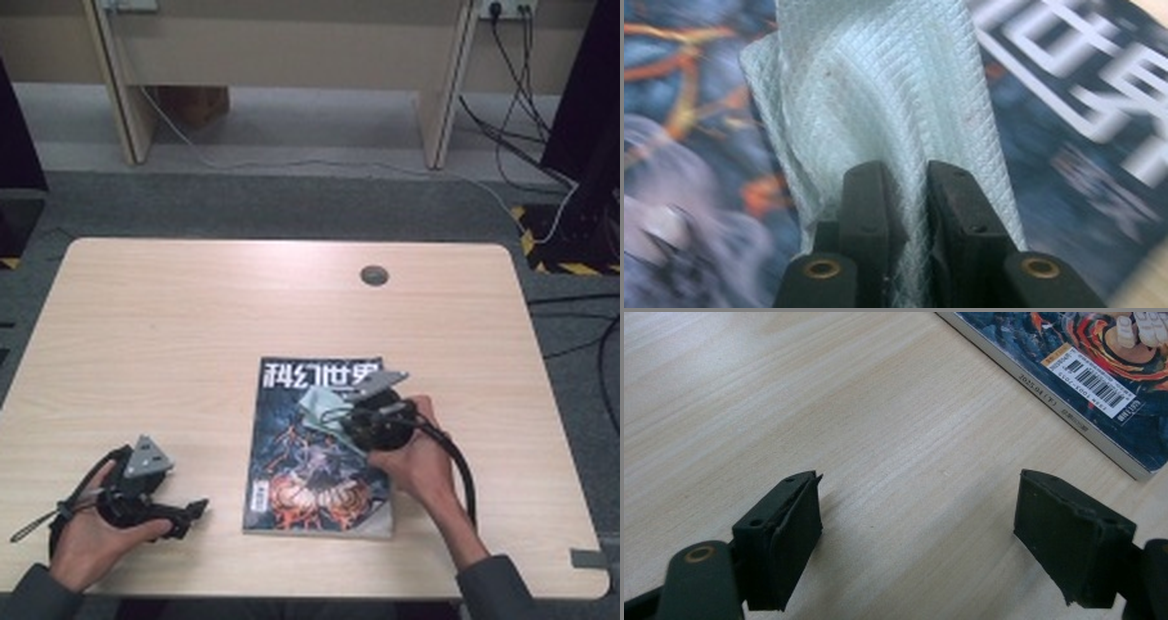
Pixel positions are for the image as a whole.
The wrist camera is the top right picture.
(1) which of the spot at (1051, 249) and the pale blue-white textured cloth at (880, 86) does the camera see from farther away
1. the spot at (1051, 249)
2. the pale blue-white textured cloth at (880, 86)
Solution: 1
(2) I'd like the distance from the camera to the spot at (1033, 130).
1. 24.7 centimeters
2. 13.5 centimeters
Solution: 2
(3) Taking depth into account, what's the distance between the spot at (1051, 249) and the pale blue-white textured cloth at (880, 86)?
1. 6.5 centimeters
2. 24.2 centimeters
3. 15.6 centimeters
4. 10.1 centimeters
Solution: 1
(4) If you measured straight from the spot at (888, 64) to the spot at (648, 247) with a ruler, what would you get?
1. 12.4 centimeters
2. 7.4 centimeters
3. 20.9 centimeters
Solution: 2
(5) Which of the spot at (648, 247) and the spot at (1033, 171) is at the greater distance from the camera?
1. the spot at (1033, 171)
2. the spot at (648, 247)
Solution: 1
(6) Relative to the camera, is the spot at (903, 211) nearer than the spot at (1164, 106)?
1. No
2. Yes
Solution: 2
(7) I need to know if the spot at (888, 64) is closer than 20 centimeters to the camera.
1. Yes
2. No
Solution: 1
